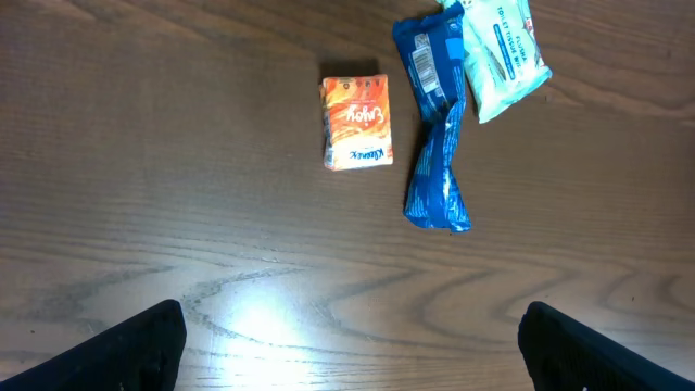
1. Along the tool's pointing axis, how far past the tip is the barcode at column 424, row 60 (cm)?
24.0 cm
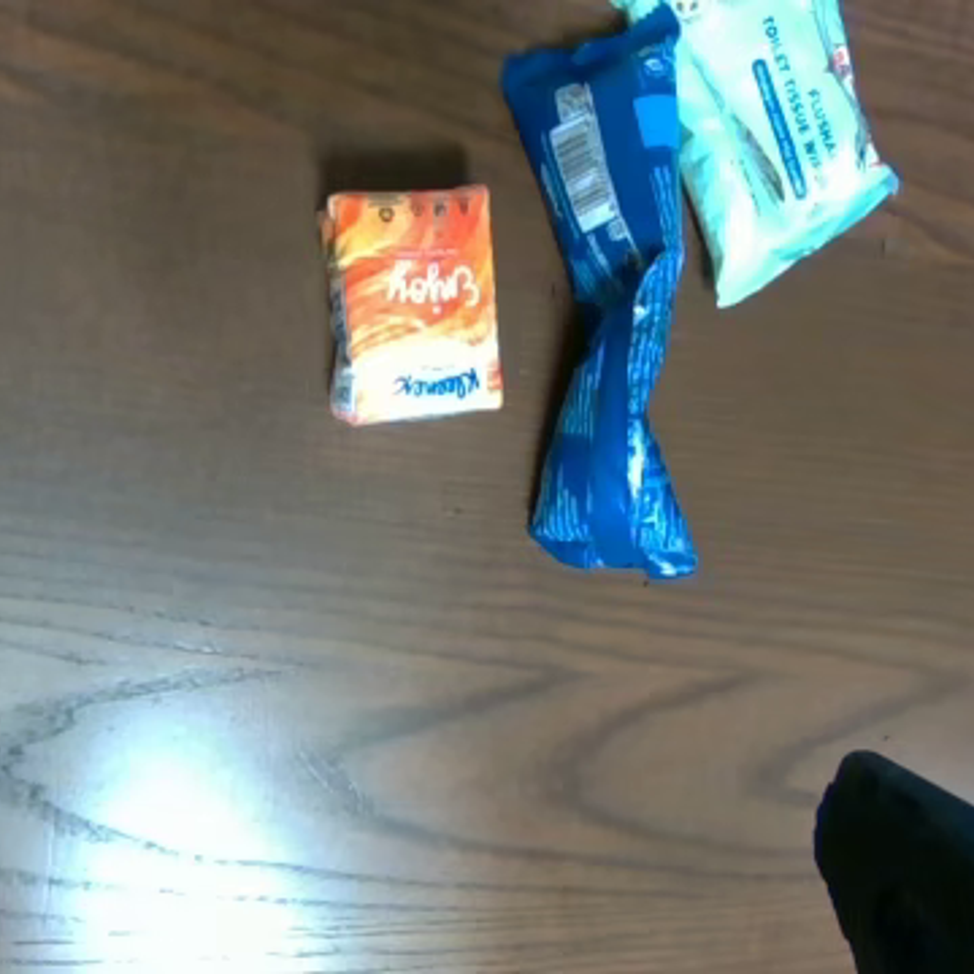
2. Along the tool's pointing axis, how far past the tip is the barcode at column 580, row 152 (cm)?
24.0 cm
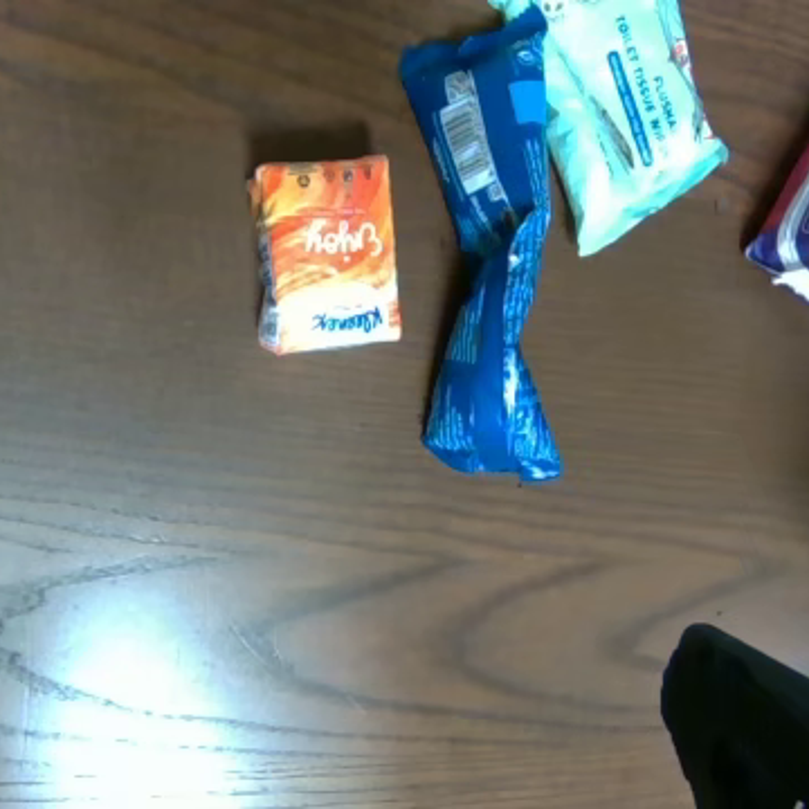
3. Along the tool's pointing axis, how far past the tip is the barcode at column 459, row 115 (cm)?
24.2 cm
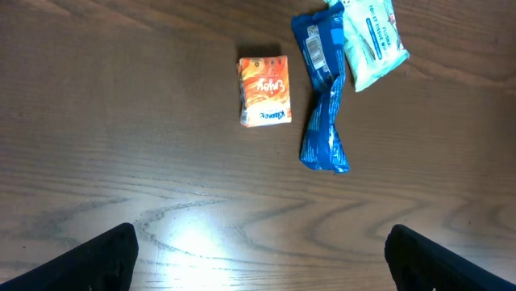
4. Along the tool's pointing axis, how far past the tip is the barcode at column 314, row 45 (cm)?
23.9 cm
